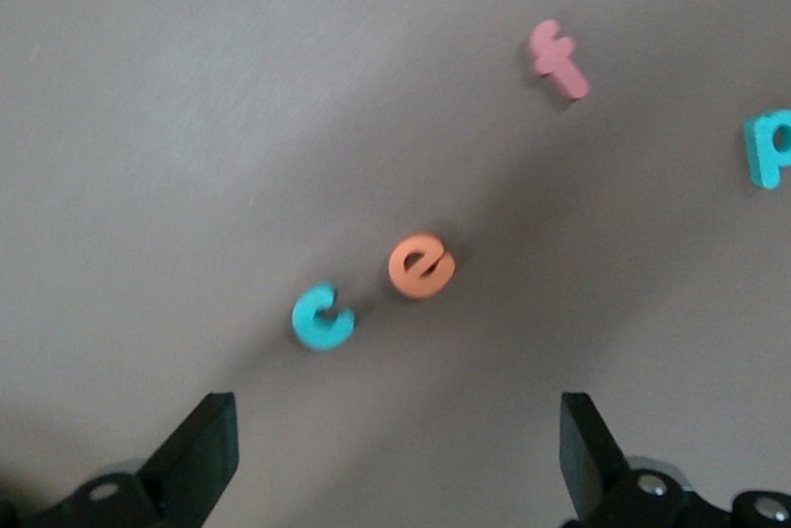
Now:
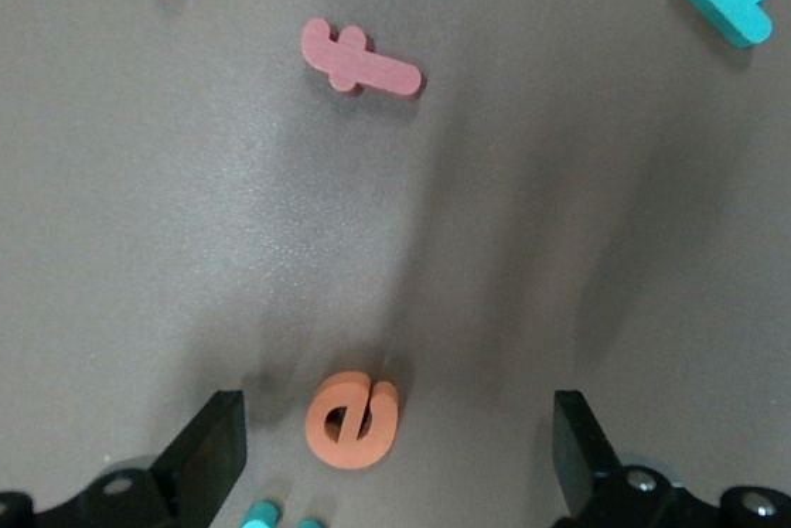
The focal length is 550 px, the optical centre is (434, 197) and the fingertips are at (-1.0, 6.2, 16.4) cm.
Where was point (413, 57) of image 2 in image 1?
[591, 77]
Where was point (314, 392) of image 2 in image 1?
[410, 236]
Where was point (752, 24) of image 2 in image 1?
[769, 176]
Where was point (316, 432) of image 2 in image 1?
[397, 259]
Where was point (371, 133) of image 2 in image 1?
[531, 104]
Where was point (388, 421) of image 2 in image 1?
[443, 277]
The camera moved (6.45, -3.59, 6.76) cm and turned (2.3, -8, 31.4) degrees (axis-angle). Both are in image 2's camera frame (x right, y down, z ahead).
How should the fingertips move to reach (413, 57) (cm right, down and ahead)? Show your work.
Same point in image 1: (591, 77)
Lens distortion: small
Without the rotation = (591, 77) rotated by (-2.3, 8, -31.4) degrees = (588, 8)
Shift in x = 588 - 413 = 175 px
Pixels from centre = 588 - 434 = 154 px
Depth = (focal length · move right - pixels from centre · move ahead) / shift = (550 · 6.45 - 154 · 6.76) / 175 = (3547.5 - 1041.04) / 175 = 2506.46 / 175 = 14.3 cm
Right of the camera = (x - centre x) · depth / focal length = (413 - 434) · 14.3 / 550 = -0.5 cm
Down from the camera = (y - centre y) · depth / focal length = (57 - 197) · 14.3 / 550 = -3.6 cm
From the fingertips = (right, down, depth) - fingertips = (-0.5, -3.6, 14.3) - (-1.0, 6.2, 16.4) = (0.5, -9.8, -2.1) cm
Between the fingers? no
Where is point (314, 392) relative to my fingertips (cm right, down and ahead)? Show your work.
Same point in image 1: (410, 236)
Lens distortion: small
Without the rotation = (410, 236) rotated by (-2.3, 8, -31.4) degrees = (513, 244)
Shift in x = 513 - 314 = 199 px
Pixels from centre = 513 - 434 = 79 px
Depth = (focal length · move right - pixels from centre · move ahead) / shift = (550 · 6.45 - 79 · 6.76) / 199 = (3547.5 - 534.04) / 199 = 3013.46 / 199 = 15.1 cm
Right of the camera = (x - centre x) · depth / focal length = (314 - 434) · 15.1 / 550 = -3.3 cm
Down from the camera = (y - centre y) · depth / focal length = (392 - 197) · 15.1 / 550 = 5.4 cm
From the fingertips = (right, down, depth) - fingertips = (-3.3, 5.4, 15.1) - (-1.0, 6.2, 16.4) = (-2.3, -0.8, -1.3) cm
Between the fingers? maybe
